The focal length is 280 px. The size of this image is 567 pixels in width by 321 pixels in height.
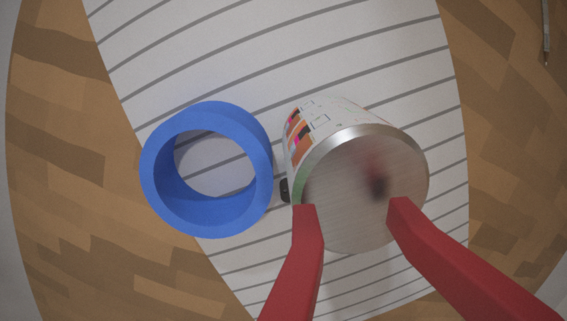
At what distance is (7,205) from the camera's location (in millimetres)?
1123

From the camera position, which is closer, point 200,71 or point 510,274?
point 200,71

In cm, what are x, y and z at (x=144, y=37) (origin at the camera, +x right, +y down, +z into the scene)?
(-11.4, -10.2, 19.2)

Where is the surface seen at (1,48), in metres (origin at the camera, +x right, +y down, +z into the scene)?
(-1.470, -0.584, 0.807)

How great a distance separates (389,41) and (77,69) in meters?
0.279

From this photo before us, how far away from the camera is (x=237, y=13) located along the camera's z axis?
0.192 metres

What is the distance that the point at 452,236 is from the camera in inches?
11.10

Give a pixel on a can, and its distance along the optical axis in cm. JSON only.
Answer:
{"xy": [350, 170], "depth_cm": 12.2}

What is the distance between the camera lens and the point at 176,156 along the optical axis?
23.1cm

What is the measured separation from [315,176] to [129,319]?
0.383m

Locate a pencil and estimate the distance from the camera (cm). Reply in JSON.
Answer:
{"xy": [545, 29], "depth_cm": 18.8}

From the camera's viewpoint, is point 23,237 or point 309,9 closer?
point 309,9

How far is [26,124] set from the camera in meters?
0.208

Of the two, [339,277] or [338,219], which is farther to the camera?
[339,277]

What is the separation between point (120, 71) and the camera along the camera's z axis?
200 mm

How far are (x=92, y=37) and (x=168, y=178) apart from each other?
147 millimetres

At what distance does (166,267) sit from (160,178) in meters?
0.136

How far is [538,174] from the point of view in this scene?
26.2 centimetres

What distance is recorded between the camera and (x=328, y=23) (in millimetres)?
197
